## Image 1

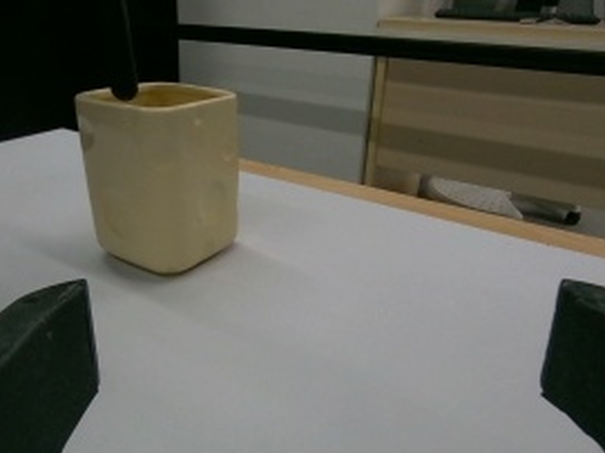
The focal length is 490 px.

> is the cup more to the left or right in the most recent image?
left
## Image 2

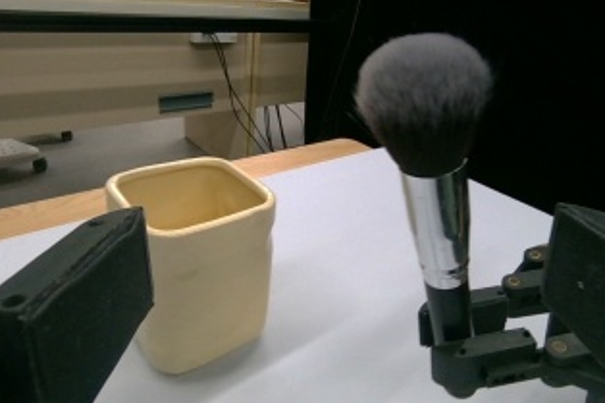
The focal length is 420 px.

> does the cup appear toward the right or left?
left
